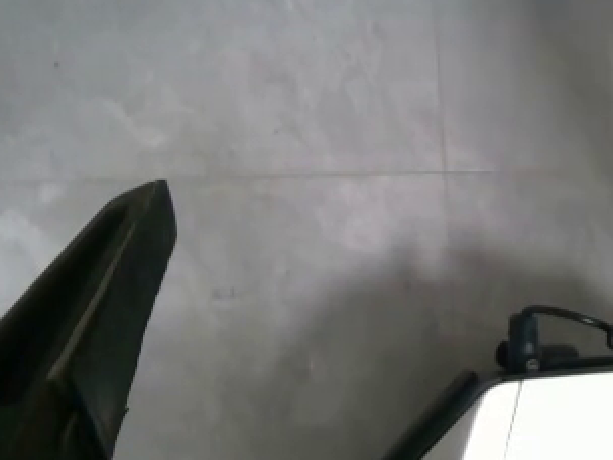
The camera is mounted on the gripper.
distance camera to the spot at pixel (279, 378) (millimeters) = 757
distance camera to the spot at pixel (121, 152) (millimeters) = 784
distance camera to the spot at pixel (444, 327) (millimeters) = 760
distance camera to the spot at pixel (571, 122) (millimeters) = 788
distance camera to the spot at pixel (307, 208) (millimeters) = 777
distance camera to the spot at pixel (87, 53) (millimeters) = 793
